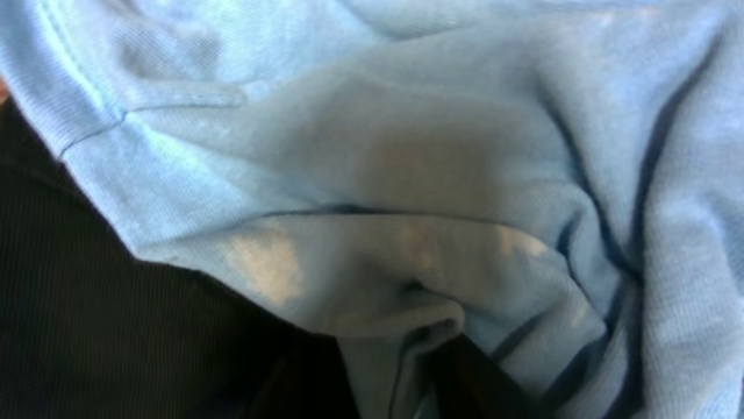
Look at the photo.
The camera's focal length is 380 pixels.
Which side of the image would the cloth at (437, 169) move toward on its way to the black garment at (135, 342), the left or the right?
left
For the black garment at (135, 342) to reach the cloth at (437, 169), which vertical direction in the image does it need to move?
up
